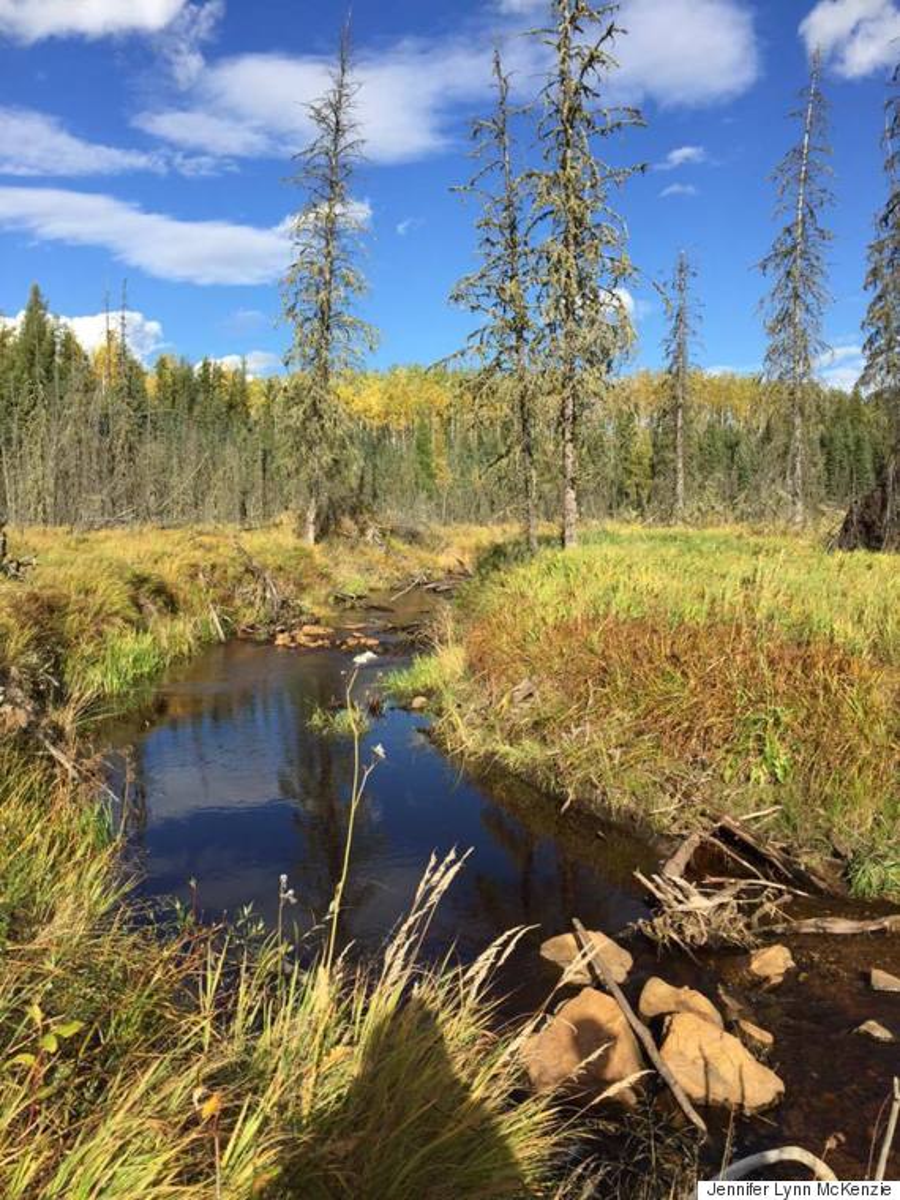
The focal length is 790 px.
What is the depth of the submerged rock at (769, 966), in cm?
491.4
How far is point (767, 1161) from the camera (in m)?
1.940
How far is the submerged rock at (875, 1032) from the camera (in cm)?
424.6
